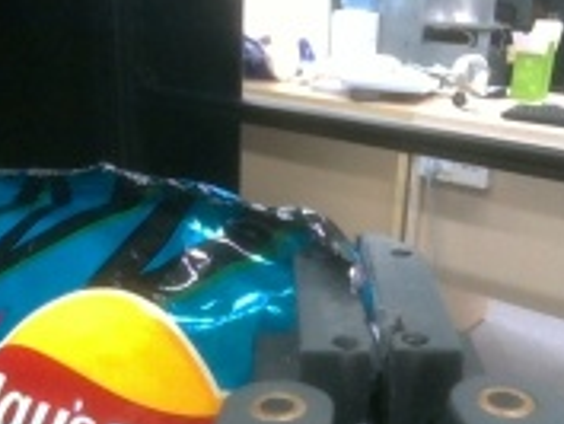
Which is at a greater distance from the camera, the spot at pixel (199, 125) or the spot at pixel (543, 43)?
the spot at pixel (543, 43)
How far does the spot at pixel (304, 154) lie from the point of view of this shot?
1.84 metres
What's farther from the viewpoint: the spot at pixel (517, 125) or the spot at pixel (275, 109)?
the spot at pixel (517, 125)
